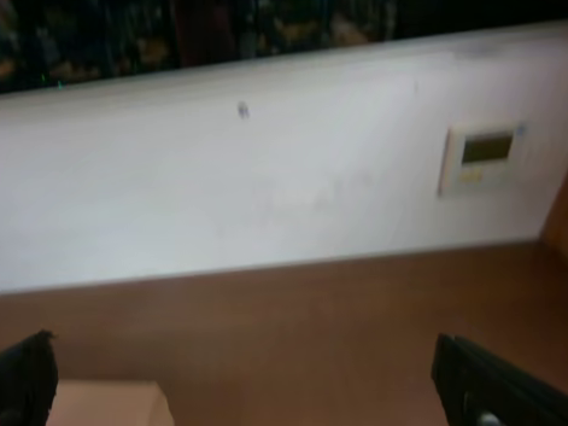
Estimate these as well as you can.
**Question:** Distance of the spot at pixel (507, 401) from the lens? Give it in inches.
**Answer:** 2.9 inches

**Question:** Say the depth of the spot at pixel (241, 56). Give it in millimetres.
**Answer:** 610 millimetres

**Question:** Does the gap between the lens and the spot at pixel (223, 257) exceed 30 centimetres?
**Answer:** Yes

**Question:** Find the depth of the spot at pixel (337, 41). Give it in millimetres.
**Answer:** 612 millimetres

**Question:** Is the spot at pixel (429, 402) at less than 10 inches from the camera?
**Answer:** No

